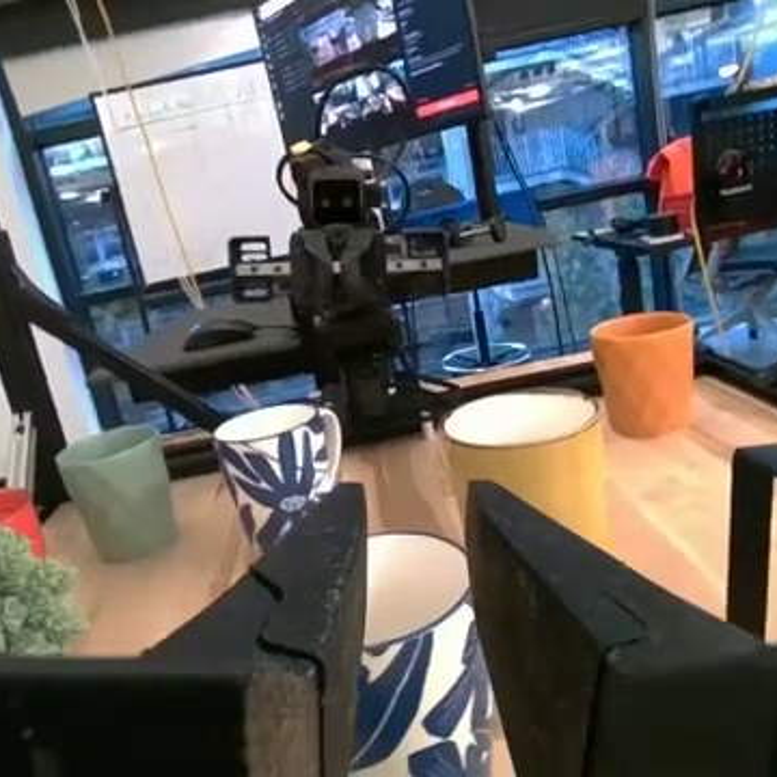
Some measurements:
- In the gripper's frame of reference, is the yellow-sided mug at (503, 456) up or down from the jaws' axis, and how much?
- Down by 11.0cm
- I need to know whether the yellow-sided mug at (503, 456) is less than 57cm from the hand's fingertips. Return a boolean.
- True
